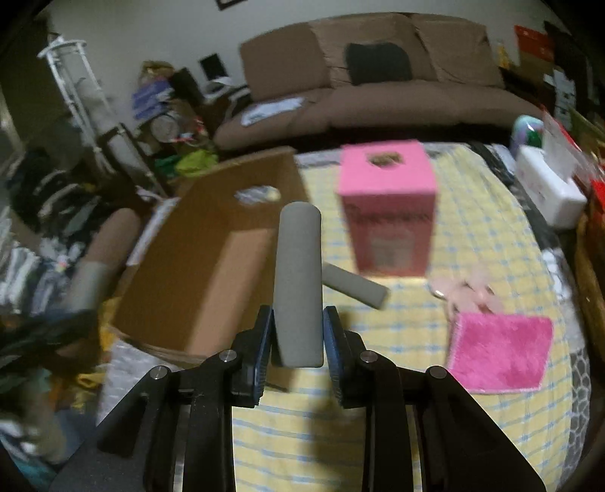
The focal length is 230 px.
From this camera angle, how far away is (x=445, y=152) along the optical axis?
42.4 cm

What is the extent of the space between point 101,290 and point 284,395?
2.740ft

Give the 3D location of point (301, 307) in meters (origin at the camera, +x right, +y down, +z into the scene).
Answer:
(0.002, 0.027, 0.110)

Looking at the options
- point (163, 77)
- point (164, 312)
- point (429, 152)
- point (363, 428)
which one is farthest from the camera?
point (163, 77)

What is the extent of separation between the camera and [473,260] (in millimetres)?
270

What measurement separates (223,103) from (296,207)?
1.37m

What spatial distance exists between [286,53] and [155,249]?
1.51m

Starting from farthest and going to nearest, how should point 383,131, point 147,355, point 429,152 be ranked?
point 383,131 > point 429,152 > point 147,355

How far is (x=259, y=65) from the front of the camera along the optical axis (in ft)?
3.94

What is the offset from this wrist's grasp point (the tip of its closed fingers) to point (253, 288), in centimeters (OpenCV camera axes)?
(-3.4, -0.8, 4.2)

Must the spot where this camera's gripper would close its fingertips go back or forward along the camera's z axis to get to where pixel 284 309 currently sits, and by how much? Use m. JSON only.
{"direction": "back", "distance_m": 0.019}

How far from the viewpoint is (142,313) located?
24.8 cm

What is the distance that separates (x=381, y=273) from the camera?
0.30m

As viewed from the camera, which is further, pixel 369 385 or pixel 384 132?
pixel 384 132

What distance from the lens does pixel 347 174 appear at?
0.23 m

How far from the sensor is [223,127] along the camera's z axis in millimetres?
1093

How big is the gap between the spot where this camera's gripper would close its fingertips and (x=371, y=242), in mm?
158

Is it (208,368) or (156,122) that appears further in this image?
(156,122)

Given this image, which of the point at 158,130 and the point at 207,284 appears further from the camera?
the point at 158,130

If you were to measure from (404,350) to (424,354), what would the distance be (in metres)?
0.03

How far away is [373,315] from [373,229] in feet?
0.36

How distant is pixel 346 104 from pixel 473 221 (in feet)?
2.73

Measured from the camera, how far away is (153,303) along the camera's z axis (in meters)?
0.27

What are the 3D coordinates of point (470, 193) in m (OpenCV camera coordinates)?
(0.337, -0.112, 0.349)

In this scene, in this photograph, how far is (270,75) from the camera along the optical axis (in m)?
1.23

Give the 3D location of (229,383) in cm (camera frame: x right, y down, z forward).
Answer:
(-2.3, 4.4, 6.6)

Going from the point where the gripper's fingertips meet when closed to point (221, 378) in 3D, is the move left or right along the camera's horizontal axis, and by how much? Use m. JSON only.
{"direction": "left", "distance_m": 0.025}
